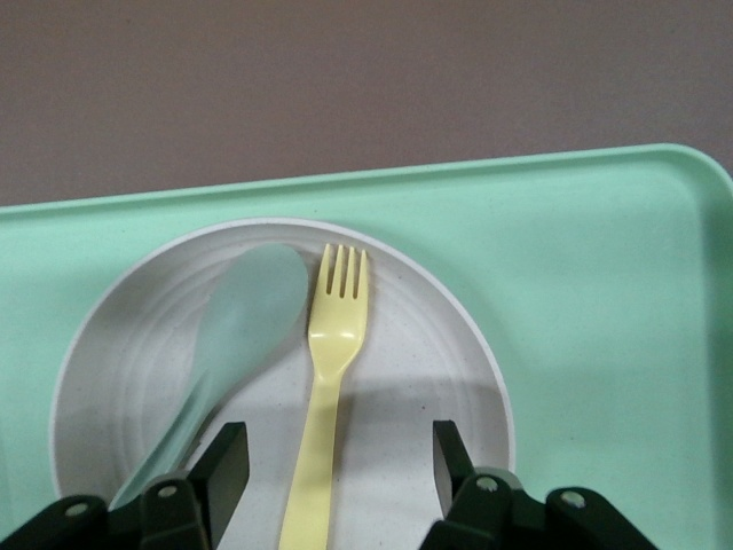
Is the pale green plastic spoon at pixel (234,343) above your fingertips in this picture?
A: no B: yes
B
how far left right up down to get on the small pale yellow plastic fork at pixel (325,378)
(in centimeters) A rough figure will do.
left 1 cm, up 1 cm
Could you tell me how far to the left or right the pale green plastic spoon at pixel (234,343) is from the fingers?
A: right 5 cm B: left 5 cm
B
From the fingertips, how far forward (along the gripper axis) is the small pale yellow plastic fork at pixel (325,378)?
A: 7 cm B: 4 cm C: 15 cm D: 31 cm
B
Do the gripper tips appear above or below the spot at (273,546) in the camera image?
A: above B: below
A
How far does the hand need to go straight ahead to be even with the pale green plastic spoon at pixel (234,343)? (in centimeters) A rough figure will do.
3 cm
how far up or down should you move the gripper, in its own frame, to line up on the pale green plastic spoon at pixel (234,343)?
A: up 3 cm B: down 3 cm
A
